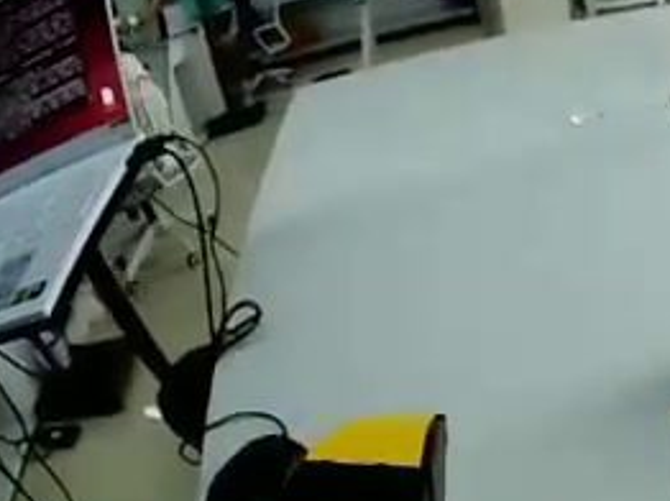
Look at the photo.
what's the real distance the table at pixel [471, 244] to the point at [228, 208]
96.3 inches
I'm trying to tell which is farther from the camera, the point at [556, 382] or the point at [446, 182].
the point at [446, 182]
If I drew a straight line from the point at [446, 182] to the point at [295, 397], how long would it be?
13.2 inches
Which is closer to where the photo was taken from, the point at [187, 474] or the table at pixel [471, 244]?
the table at pixel [471, 244]
